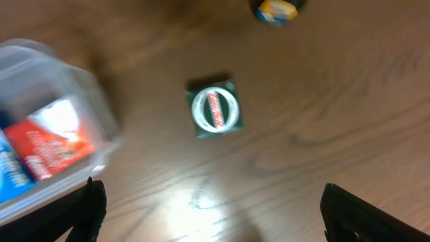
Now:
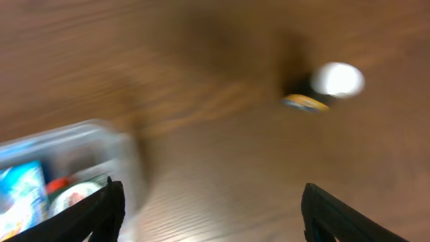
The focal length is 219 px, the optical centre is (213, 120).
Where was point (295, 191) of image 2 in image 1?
[271, 112]
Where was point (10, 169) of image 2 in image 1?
out of view
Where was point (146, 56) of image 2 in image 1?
out of view
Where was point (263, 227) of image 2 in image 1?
[242, 150]
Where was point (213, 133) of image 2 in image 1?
[181, 61]
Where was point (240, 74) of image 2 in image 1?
out of view
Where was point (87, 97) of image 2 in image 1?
[30, 34]
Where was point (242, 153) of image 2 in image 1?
[215, 80]
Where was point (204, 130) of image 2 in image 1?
[171, 59]
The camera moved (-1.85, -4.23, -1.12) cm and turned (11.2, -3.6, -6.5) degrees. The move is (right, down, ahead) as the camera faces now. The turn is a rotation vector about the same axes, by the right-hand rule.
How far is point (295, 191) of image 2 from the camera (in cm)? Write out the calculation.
Match in image 1: (271, 112)
Lens distortion: small
With the camera's turn undone = (271, 112) rotated by (-11.2, 3.6, 6.5) degrees = (285, 163)
Disparity in y = 163 - 191 = -28 px
Pixels from centre = 163 - 120 = 43 px
Depth = (focal length × move down - pixels from centre × move ahead) / disparity = (219 × (-4.23) - 43 × (-1.12)) / (-28) = (-926.37 - (-48.16)) / (-28) = -878.21 / (-28) = 31.4 cm
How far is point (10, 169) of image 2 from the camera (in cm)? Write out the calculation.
Match in image 1: out of view, so can't triangulate
Depth ≈ 27.2 cm
